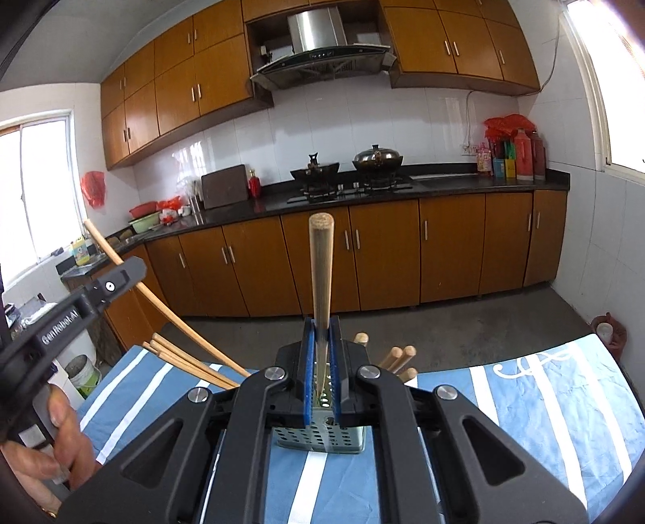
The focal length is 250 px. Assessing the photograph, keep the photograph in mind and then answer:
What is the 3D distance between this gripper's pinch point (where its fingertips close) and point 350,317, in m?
1.475

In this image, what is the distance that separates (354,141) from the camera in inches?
63.50

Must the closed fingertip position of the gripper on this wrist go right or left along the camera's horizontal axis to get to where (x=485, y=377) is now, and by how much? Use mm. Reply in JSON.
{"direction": "right", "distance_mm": 281}

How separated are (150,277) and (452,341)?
6.808 feet

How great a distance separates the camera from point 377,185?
1.380 m

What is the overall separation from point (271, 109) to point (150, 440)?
1.970 metres

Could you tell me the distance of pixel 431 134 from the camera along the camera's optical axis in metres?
1.506

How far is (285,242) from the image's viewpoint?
1381mm

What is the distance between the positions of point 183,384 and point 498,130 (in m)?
2.113

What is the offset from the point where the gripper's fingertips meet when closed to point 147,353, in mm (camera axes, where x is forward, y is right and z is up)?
(379, -464, -205)

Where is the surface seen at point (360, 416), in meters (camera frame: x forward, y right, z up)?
(0.066, 0.012, -0.048)

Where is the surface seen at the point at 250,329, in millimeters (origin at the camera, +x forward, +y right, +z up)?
(1609, -487, -460)

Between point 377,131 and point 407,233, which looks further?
point 377,131

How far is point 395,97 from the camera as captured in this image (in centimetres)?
143.8

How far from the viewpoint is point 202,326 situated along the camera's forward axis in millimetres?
1708

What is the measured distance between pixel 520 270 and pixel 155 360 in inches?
74.15

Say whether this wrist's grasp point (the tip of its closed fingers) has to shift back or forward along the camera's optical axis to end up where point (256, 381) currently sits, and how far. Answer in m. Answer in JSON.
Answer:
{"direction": "back", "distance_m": 0.056}

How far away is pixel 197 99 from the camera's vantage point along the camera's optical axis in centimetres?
124.8

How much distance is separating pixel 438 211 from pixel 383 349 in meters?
0.791

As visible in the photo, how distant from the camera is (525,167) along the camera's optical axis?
1.147 metres

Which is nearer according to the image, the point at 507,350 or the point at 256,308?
the point at 507,350

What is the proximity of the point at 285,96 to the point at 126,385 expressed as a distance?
190.0 centimetres

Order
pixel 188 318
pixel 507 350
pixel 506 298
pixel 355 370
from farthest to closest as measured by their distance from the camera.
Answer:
pixel 188 318 → pixel 506 298 → pixel 507 350 → pixel 355 370

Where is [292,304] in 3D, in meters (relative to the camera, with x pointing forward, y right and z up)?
(1.552, -0.187, -0.268)

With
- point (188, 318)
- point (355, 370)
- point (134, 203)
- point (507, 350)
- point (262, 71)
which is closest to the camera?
point (355, 370)

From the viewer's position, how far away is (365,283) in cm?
143.3

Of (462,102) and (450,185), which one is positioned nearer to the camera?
(450,185)
